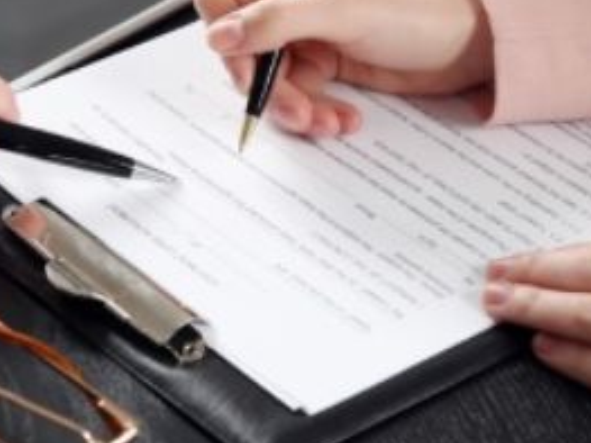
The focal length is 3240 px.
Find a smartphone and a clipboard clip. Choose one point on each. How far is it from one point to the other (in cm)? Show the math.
Smartphone: pixel (55, 5), depth: about 125.4 cm
Clipboard clip: pixel (106, 279), depth: about 110.6 cm
Gap across the image: about 9.8 cm
Depth gap = 125.4 - 110.6 = 14.8 cm
Straight-line distance = sqrt(gap across the image^2 + depth gap^2) = sqrt(9.8^2 + 14.8^2) = 17.8 cm
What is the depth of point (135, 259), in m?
1.119
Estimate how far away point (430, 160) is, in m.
1.170
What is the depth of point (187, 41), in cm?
123.3
